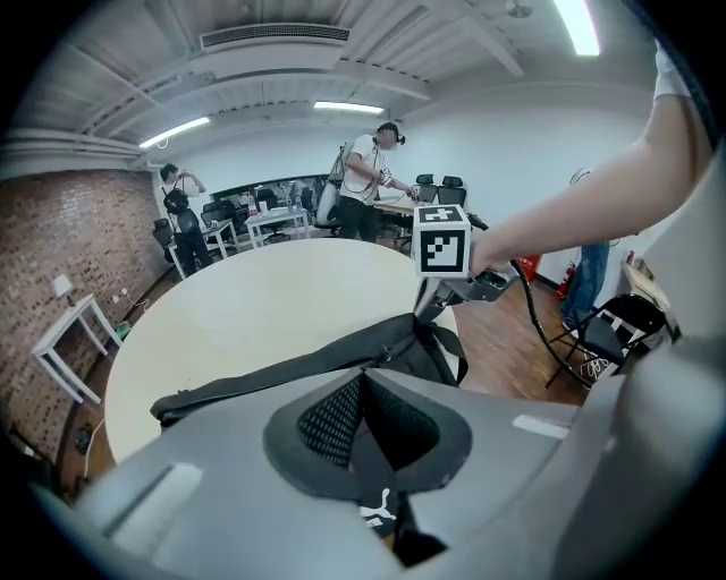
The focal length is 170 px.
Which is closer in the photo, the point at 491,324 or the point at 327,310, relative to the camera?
the point at 327,310

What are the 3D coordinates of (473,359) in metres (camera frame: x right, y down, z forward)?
(0.780, 0.520, 1.026)

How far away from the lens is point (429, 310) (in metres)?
0.265

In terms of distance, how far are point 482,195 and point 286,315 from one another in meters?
3.107

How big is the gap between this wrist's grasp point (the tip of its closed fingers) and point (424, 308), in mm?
181

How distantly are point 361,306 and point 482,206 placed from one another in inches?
116.49

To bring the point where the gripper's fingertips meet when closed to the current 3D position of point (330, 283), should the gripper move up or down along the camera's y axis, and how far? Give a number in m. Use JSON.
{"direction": "up", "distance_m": 0.060}

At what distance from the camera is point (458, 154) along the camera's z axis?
221.8 centimetres

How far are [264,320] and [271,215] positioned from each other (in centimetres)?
202.9

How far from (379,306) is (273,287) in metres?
0.307

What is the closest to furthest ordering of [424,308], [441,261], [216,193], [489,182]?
[441,261] → [424,308] → [489,182] → [216,193]

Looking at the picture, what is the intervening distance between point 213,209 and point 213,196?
1.245 ft

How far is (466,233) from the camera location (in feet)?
0.587

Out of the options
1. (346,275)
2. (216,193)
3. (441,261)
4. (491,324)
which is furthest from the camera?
(216,193)

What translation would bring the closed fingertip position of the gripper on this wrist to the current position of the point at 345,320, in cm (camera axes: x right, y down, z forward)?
(-4.3, 1.5, 22.9)

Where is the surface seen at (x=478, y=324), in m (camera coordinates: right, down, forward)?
(0.999, 0.335, 1.299)

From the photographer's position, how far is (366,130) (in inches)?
128.93

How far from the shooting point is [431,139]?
2533mm

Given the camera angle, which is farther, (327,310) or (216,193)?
(216,193)

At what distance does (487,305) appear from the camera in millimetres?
1497

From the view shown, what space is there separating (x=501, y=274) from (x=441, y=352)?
0.494ft

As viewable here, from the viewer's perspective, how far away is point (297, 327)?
32.3 centimetres

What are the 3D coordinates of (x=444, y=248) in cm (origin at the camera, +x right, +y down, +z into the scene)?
(10.0, -4.6, 19.6)

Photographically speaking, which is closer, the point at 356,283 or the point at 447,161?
the point at 356,283

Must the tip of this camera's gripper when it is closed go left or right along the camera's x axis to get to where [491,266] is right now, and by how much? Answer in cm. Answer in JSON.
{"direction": "right", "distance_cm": 16.9}

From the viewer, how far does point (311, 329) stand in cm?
32.0

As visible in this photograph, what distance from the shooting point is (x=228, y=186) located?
2.867m
